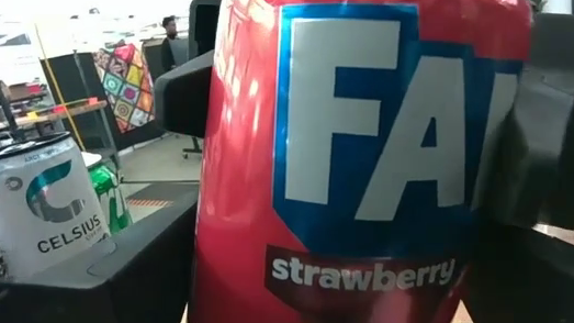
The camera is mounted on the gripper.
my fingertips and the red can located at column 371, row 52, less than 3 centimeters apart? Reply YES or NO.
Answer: NO
